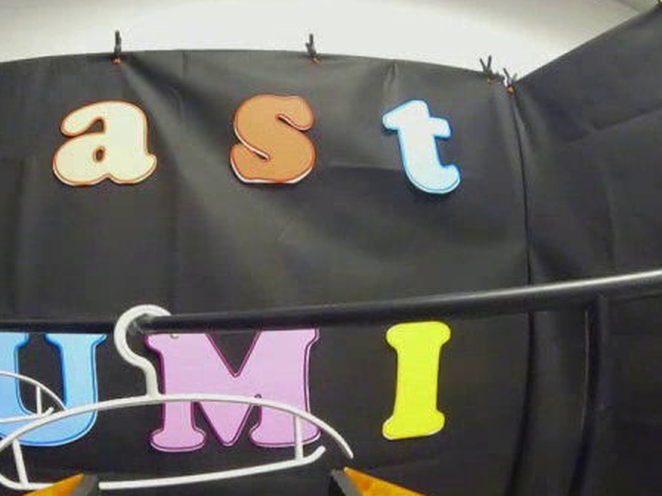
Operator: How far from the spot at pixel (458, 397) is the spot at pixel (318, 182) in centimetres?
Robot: 66.8 cm
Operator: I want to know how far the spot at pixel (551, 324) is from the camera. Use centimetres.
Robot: 116.7 cm
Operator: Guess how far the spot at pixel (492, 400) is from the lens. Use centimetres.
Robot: 110.2 cm
